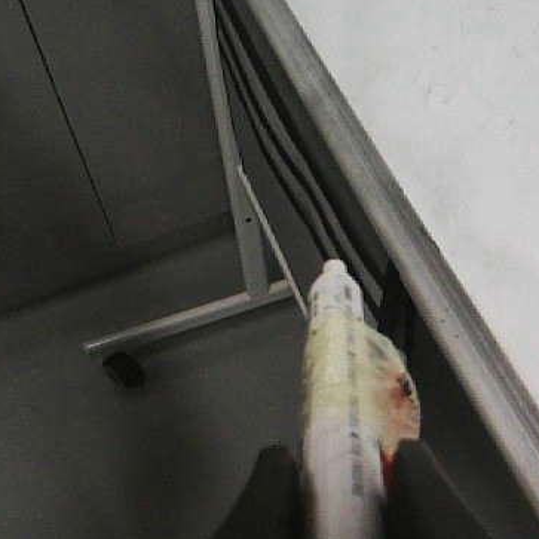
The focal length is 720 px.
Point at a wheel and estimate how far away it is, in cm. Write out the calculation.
Location: (125, 368)
Endpoints: (110, 356), (141, 386)
Size in pixels = √((141 − 110)² + (386 − 356)²) = 43 px
Physical size ≈ 7.4 cm
Distance = focal length × physical size ÷ size in pixels = 720 × 7.4 ÷ 43 = 123.9 cm
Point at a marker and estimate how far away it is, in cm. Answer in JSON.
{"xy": [343, 394], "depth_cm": 12.2}
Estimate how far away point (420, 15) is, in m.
0.322
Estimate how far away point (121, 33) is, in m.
0.962
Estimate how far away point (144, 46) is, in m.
0.988
